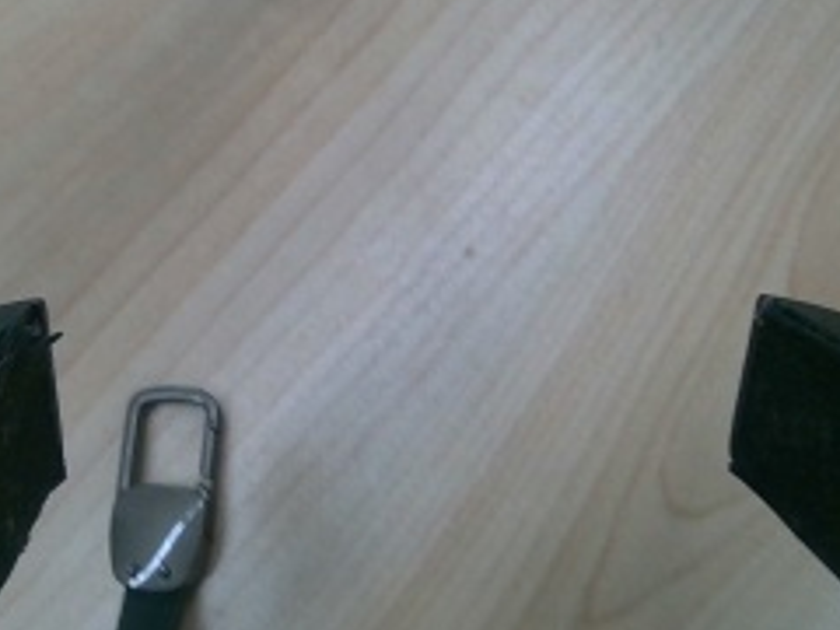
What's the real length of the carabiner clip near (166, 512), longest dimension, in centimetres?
4.2 centimetres
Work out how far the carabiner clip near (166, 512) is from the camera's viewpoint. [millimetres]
160 millimetres
